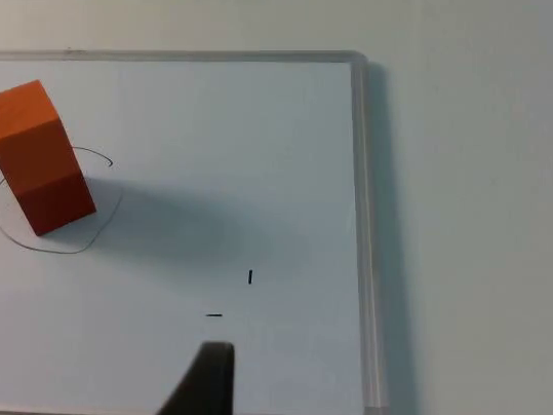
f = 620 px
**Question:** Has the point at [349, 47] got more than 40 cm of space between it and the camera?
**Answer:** Yep

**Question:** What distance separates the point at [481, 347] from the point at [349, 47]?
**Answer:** 35.0 cm

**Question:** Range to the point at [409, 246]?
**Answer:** 47.3 cm

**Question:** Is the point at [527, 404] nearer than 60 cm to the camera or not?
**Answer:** Yep

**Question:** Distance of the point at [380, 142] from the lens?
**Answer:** 54.9 cm

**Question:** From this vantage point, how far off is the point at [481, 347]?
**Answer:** 41.5 cm

